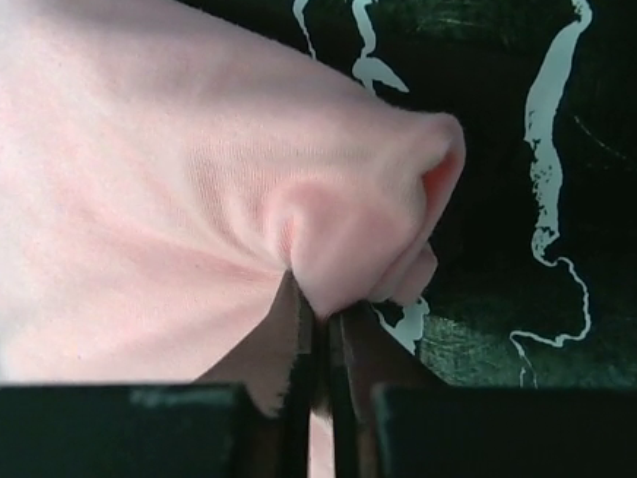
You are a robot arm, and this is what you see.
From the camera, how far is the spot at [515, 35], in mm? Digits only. 104
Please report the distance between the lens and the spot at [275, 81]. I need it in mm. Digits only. 122
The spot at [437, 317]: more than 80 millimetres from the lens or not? yes
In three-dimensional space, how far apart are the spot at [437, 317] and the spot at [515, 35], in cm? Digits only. 6.9
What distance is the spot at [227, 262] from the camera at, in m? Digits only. 0.148
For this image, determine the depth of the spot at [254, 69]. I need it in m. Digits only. 0.125
